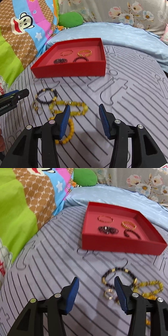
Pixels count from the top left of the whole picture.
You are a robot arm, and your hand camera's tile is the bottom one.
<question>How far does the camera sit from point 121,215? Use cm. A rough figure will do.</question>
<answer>35</answer>
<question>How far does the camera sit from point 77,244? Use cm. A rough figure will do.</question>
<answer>22</answer>
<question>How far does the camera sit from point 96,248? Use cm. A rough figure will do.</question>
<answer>20</answer>
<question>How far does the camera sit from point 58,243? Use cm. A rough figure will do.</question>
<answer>22</answer>
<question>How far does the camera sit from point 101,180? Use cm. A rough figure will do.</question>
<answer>84</answer>
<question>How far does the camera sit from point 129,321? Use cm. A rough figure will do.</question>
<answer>10</answer>
